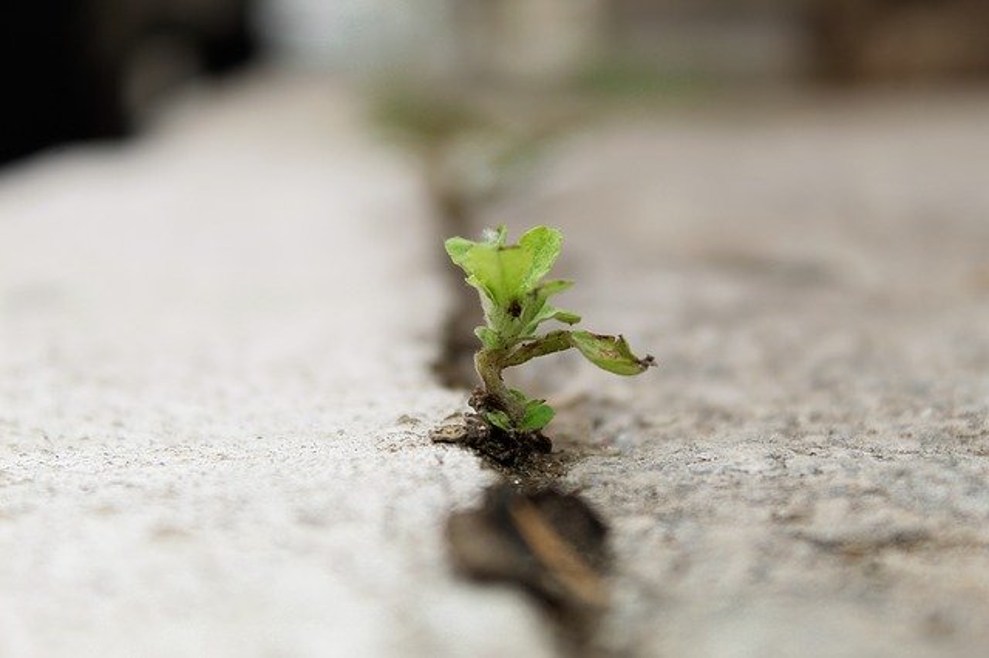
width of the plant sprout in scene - 2.9 cm
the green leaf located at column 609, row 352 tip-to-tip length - 1.2 cm
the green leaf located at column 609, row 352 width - 0.5 cm
